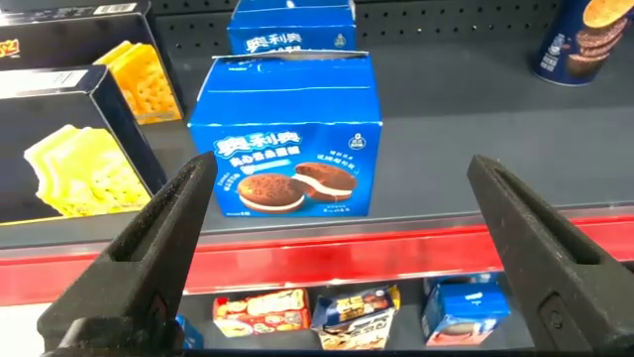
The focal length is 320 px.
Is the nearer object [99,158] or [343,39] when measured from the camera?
[99,158]

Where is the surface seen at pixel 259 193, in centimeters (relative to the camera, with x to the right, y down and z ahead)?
(-3.8, 0.7, 21.6)

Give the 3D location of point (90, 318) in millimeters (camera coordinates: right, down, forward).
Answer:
(-45, 27, 64)

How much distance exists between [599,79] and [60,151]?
1.665ft

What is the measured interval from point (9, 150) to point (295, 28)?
0.707ft

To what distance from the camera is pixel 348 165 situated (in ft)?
0.654

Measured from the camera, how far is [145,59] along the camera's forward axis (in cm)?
27.6

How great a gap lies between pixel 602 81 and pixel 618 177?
0.161m

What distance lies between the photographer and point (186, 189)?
0.330ft

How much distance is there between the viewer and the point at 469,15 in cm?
40.8

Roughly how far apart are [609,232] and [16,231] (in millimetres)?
419

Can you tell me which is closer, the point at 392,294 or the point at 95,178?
the point at 95,178

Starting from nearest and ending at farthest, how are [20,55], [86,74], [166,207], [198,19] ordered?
1. [166,207]
2. [86,74]
3. [20,55]
4. [198,19]

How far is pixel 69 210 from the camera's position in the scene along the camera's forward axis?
22.9 cm

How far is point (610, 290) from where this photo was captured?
7.2cm

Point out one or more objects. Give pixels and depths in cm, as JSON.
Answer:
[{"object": "blue cookie box", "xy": [292, 134], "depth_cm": 18.3}]

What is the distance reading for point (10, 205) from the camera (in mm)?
220

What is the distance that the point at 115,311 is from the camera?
2.57 inches
